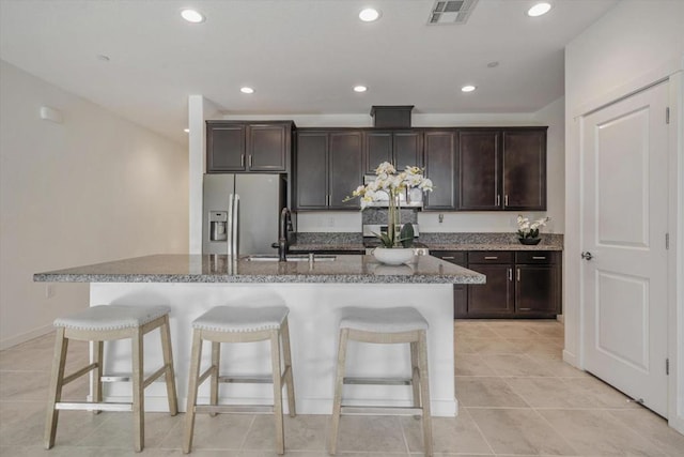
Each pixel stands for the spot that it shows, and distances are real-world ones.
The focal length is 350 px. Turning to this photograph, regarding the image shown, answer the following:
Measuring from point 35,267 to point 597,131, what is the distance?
5075mm

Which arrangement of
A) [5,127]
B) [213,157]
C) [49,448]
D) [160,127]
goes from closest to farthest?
[49,448]
[5,127]
[213,157]
[160,127]

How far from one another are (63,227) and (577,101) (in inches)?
200

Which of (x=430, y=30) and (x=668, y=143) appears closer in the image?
(x=668, y=143)

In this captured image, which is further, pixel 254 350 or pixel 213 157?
pixel 213 157

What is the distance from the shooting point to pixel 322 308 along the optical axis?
2.03 metres

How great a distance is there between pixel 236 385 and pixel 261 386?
14cm

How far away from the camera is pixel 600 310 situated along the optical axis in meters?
2.49

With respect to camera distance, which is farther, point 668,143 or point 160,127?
point 160,127

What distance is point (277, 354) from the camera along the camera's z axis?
163cm

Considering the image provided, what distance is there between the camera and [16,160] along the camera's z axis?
3.24 m

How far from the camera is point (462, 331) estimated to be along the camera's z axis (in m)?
3.67

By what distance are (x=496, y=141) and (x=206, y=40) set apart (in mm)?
3395

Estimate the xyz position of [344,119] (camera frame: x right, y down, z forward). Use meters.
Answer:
(0.04, -1.47, 4.66)

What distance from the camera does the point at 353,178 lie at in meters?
4.32

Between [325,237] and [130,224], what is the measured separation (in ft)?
9.25

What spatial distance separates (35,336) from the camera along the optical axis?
3.38 meters

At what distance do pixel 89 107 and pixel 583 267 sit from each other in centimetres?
538

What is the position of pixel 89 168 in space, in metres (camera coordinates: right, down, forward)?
(-3.03, -0.72, 4.14)

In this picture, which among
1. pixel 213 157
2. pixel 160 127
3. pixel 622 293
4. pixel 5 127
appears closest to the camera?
pixel 622 293

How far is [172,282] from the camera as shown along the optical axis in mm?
1692

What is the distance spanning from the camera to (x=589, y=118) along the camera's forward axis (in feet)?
8.50

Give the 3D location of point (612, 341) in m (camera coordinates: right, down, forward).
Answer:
(1.86, 0.78, 2.38)
